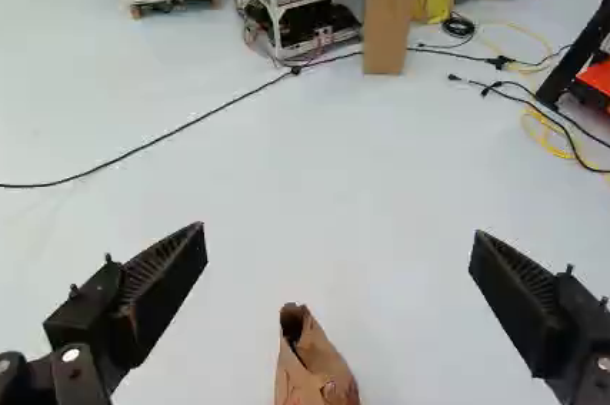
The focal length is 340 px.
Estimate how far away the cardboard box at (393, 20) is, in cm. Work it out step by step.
Real span ≈ 19.8 cm
Endpoints: (365, 19), (409, 22)
Apparent span = √((409 - 365)² + (22 - 19)²) = 44 px
Depth = focal length · real span / apparent span = 340 · 19.8 / 44 = 153.0 cm
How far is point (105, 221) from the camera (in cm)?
112.4
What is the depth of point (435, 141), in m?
1.388
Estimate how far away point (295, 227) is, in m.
1.118
